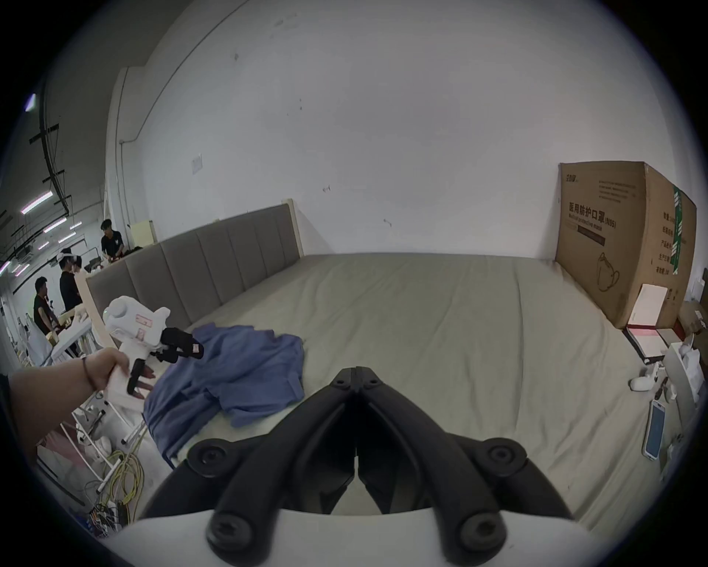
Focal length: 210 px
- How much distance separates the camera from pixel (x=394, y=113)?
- Roughly 791mm from the viewpoint.
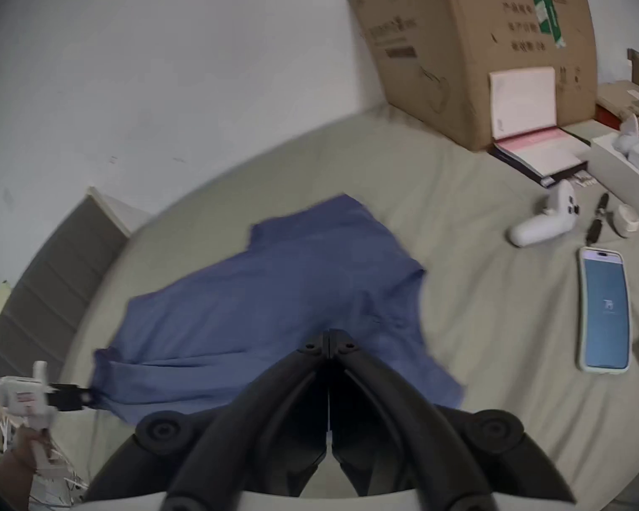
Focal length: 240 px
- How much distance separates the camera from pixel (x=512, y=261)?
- Roughly 223mm from the viewpoint.
